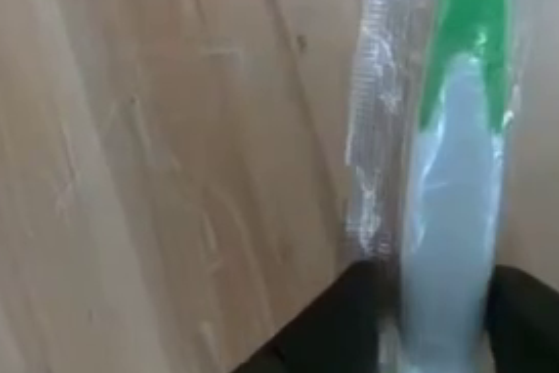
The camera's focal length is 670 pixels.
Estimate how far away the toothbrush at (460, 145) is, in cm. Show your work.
True size ≈ 1.2 cm
Opposite edges: (413, 140), (504, 150)
Size in pixels = sqrt((504 - 413)^2 + (150 - 140)^2) = 92 px
Distance from the camera = focal length * true size / size in pixels = 670 * 1.2 / 92 = 8.7 cm
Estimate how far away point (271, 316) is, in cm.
9.5
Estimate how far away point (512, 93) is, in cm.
8.8
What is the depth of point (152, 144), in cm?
9.1
